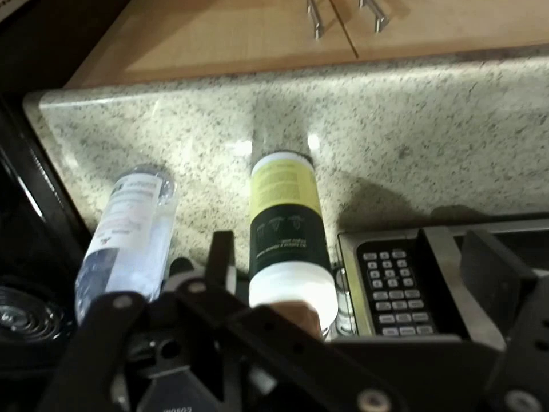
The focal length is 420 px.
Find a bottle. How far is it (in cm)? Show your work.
Location: (123, 264)
Opposite edges: (93, 237), (166, 261)
Apparent size = √((166 - 93)² + (261 - 237)²) = 77 px
Actual size ≈ 7.8 cm
Distance = focal length · actual size / apparent size = 420 · 7.8 / 77 = 42.5 cm
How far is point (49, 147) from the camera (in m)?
0.505
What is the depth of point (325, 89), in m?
0.472
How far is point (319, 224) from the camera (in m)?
0.445
